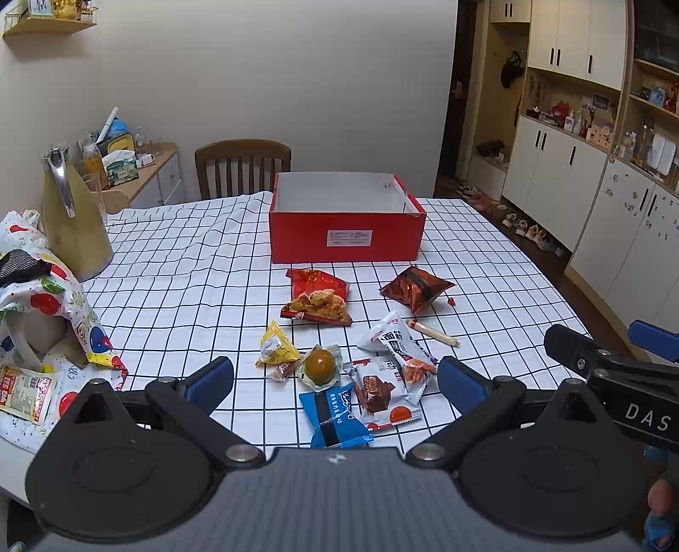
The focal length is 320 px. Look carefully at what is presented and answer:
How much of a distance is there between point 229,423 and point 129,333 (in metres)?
0.237

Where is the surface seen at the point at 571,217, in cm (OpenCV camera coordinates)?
(172.2, -47.7, 180.9)

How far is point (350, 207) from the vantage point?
2.451ft

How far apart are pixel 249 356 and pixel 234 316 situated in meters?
0.084

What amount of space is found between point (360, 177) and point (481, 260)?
1.081 feet

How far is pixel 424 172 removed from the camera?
153.9 centimetres

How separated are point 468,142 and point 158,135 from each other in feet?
9.667

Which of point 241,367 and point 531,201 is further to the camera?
point 531,201

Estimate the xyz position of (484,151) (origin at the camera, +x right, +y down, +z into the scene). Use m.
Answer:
(1.537, -1.357, 2.815)

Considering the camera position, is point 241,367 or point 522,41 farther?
point 522,41

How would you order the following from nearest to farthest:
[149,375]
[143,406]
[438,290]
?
[143,406] → [149,375] → [438,290]

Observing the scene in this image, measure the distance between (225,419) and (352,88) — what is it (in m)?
1.364

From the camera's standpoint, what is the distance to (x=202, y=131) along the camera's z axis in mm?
1204

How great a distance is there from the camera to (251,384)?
0.377 meters

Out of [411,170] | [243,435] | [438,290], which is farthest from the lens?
[411,170]

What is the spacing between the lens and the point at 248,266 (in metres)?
0.573

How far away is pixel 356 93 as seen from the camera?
1.231 metres

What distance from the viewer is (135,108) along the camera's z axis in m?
1.045

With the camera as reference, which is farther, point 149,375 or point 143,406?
point 149,375

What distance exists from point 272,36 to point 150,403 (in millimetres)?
1422

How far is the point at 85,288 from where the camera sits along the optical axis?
1.621 feet

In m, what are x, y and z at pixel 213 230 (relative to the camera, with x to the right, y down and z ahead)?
(-0.268, -0.115, 0.654)

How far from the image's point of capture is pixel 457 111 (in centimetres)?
281.6
